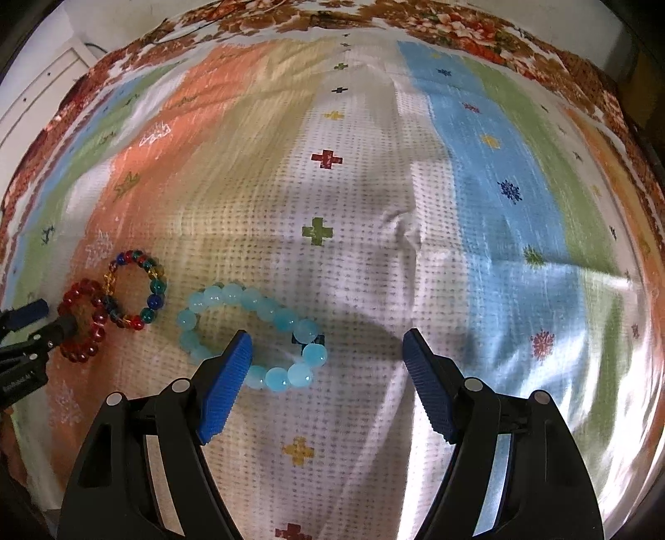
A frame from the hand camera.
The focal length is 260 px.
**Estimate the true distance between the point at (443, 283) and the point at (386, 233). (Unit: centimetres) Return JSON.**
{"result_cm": 4.2}

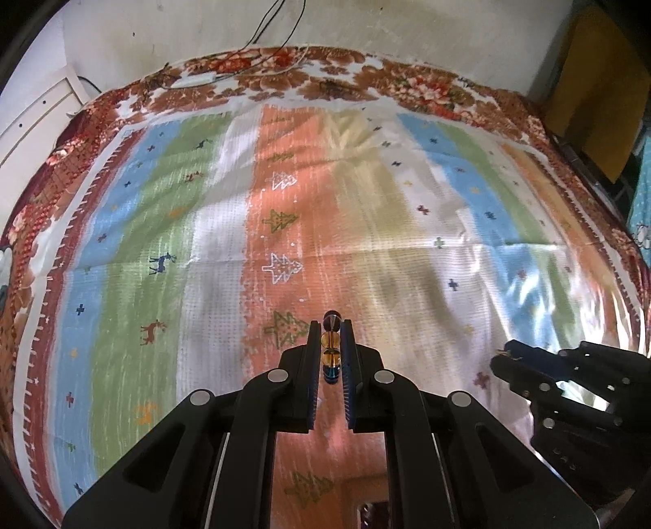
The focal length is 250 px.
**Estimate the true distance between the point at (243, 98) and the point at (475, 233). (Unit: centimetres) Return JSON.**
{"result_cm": 58.8}

